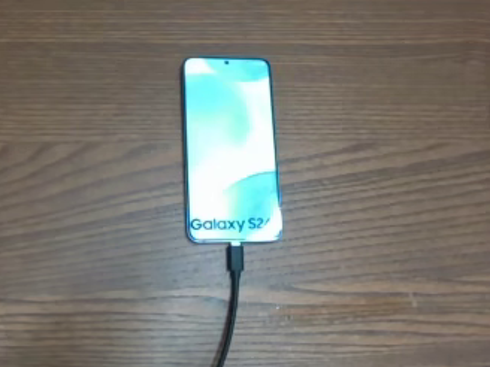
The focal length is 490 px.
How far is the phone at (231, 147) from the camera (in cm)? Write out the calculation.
True size ≈ 15.6 cm
Opposite edges: (229, 59), (234, 241)
Size in the image = √((234 - 229)² + (241 - 59)²) = 182 px
Depth = focal length · true size / size in the image = 490 · 15.6 / 182 = 42.0 cm
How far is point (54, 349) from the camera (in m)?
0.356
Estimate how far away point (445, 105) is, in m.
0.438
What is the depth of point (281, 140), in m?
0.411
